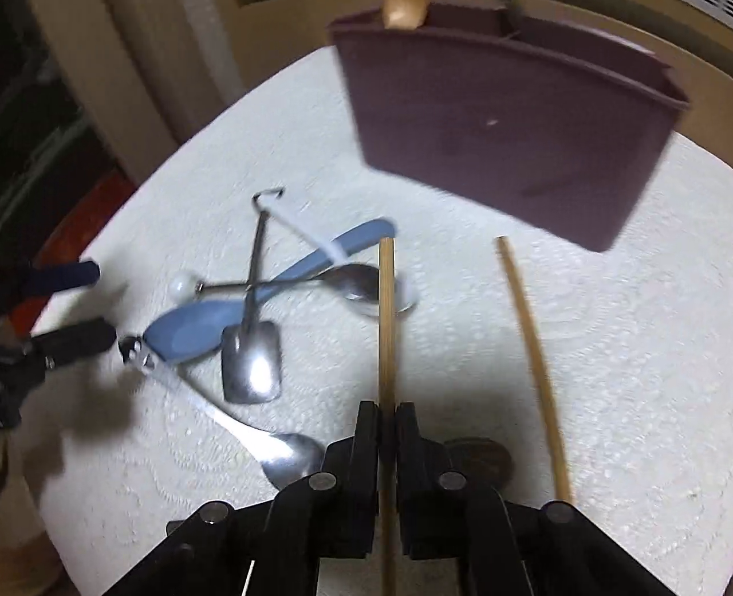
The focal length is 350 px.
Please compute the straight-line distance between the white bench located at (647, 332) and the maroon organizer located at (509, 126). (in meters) about 0.127 meters
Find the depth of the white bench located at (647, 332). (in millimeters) about 141 millimeters
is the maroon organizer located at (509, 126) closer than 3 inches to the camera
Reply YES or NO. NO
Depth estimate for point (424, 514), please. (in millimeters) about 64 millimeters
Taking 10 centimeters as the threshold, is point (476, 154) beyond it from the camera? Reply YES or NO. YES
